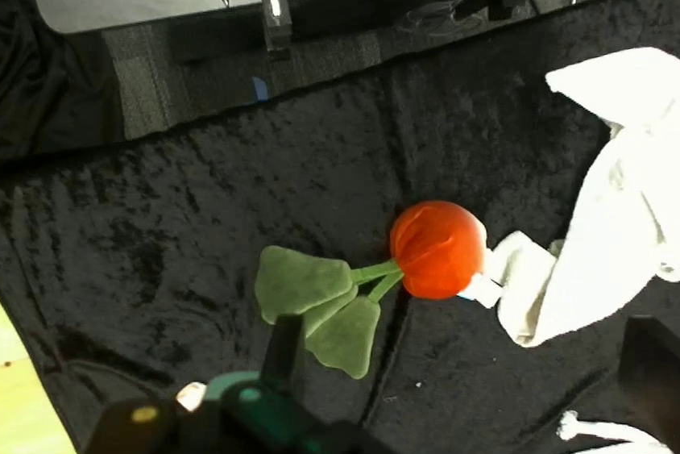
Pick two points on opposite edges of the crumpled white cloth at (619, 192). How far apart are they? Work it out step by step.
Actual span: about 24.9 cm
Endpoints: (575, 329), (665, 53)
Span in pixels = sqrt((665 - 575)^2 + (329 - 53)^2) = 290 px
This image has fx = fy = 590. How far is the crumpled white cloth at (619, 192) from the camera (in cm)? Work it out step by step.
Distance from the camera = focal length * actual span / span in pixels = 590 * 24.9 / 290 = 50.7 cm
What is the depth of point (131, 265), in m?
0.51
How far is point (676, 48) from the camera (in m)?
0.52
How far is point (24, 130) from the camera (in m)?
1.38
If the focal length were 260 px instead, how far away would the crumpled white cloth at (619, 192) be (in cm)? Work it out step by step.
Distance from the camera = focal length * actual span / span in pixels = 260 * 24.9 / 290 = 22.3 cm
